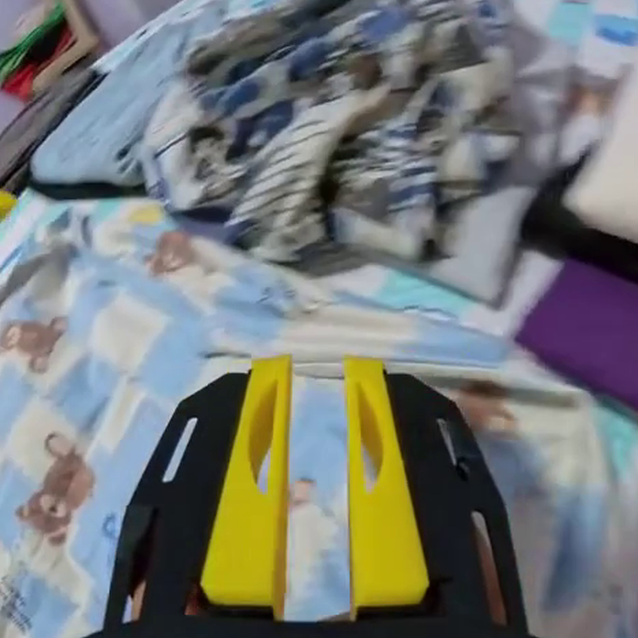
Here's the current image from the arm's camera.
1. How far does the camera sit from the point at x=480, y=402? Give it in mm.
227 mm
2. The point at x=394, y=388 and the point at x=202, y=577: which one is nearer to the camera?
the point at x=202, y=577
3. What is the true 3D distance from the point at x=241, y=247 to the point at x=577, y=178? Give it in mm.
252 mm
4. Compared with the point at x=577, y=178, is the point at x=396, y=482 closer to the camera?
yes
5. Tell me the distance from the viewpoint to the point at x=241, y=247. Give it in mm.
312 mm
